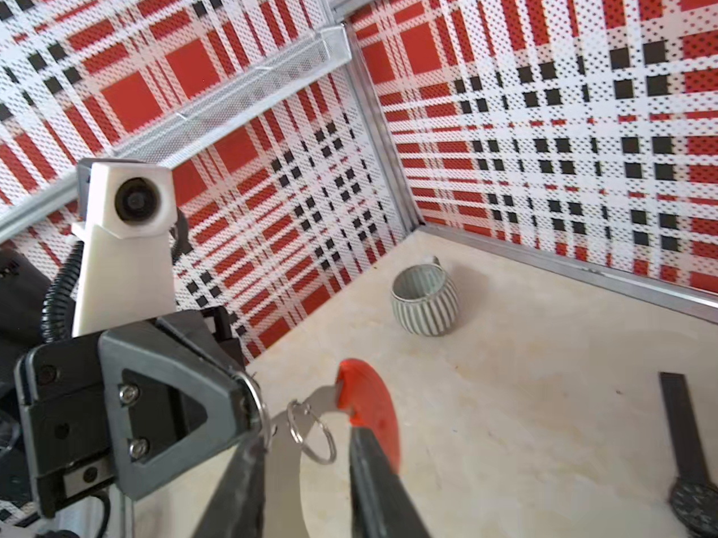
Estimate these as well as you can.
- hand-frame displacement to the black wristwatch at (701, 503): right: 327 mm / down: 228 mm / forward: 132 mm
